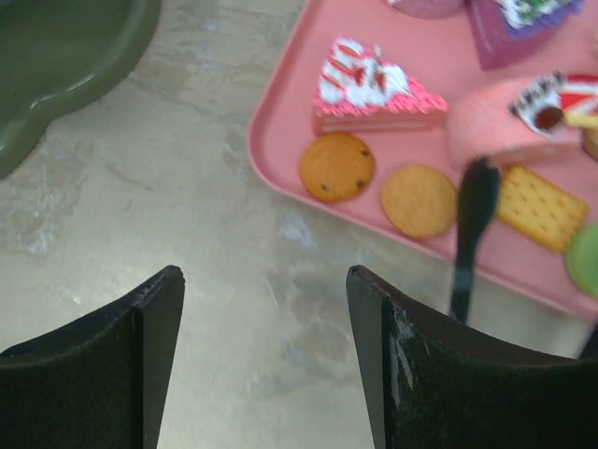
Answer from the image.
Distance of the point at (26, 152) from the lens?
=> It's 24.2 centimeters away.
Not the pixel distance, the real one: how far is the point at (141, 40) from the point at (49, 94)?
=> It's about 6.6 centimeters.
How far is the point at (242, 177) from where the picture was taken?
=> It's roughly 24.3 centimeters from the lens.
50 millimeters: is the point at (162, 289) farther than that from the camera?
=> Yes.
